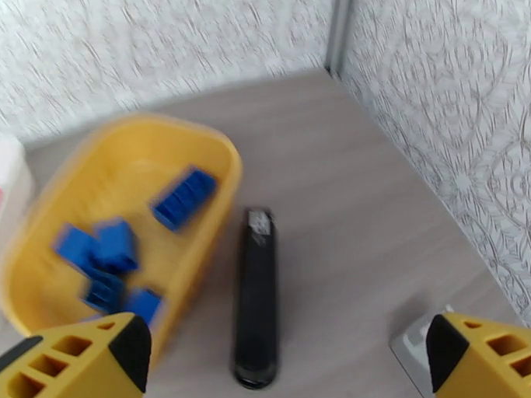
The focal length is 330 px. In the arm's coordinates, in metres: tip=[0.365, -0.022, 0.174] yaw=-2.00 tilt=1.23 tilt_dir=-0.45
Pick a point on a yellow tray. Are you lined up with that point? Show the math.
Yellow tray: at (219, 163)
Spot straight below the gripper: (290, 389)
Offset right in the picture ≈ -0.069 m
Offset up in the picture ≈ 0.194 m
Picture right, in the arm's axes = (cos(yaw), sin(yaw)) = (cos(-2.00), sin(-2.00)) = (-0.416, -0.909)
Picture up, in the arm's axes = (-sin(yaw), cos(yaw)) = (0.909, -0.416)
Move = offset right × picture right + offset up × picture up = -0.069 × (-0.416, -0.909) + 0.194 × (0.909, -0.416) = (0.205, -0.018) m
Target = tip + move = (0.365, -0.022) + (0.205, -0.018) = (0.570, -0.040) m
Distance to move = √(0.205² + (-0.018)²) = 0.206 m
Lined up (within 0.02 m)? 0.206 ≥ 0.02, so no
